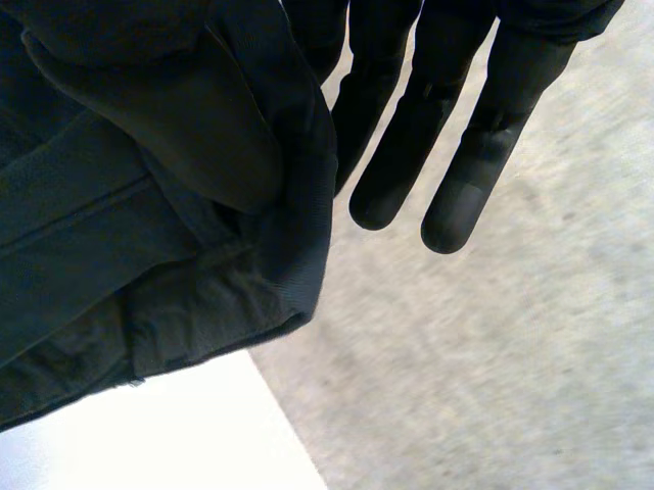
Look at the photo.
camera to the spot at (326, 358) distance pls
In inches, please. 28.5 inches
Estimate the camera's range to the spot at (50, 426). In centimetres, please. 37.1 centimetres
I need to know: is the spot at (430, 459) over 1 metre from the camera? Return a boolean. false
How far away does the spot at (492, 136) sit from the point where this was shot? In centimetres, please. 11.7 centimetres
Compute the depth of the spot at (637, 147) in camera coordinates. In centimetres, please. 60.6 centimetres
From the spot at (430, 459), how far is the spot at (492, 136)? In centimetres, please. 71.3 centimetres
